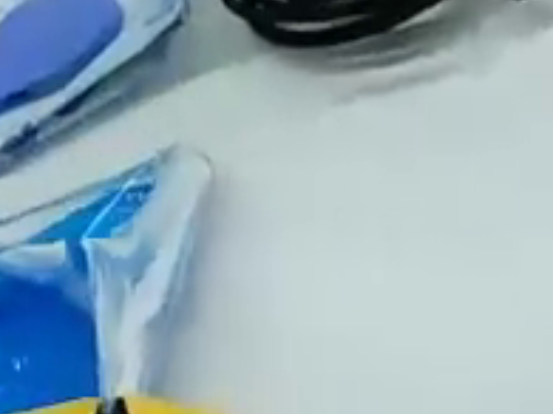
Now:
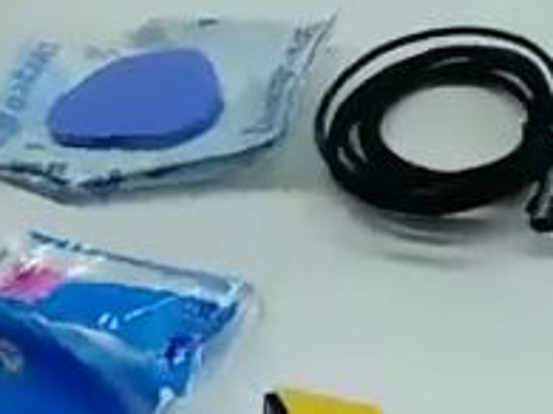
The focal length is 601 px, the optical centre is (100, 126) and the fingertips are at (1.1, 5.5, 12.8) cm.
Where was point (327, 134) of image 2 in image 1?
out of view
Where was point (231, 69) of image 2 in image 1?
out of view
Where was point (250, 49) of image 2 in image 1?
out of view
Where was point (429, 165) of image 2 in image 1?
out of view
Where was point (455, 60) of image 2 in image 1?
out of view
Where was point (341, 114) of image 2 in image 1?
out of view
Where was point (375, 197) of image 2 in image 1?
[312, 37]
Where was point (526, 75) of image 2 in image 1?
out of view
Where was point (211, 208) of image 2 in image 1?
[138, 120]
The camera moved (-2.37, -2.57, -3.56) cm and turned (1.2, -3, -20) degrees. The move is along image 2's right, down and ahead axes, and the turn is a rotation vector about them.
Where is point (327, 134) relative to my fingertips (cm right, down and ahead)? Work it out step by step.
In image 1: out of view, so can't triangulate
Estimated depth: about 24.3 cm
Right of the camera: about 9.7 cm
Down from the camera: about 0.3 cm
Offset = (right, down, depth) - fingertips = (9.7, 0.3, 24.3) - (1.1, 5.5, 12.8) = (8.6, -5.2, 11.5) cm
Between the fingers? no
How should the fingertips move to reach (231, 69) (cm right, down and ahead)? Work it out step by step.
In image 1: out of view, so can't triangulate
Estimated depth: about 31.0 cm
Right of the camera: about 6.9 cm
Down from the camera: about -3.0 cm
Offset = (right, down, depth) - fingertips = (6.9, -3.0, 31.0) - (1.1, 5.5, 12.8) = (5.8, -8.5, 18.2) cm
Between the fingers? no
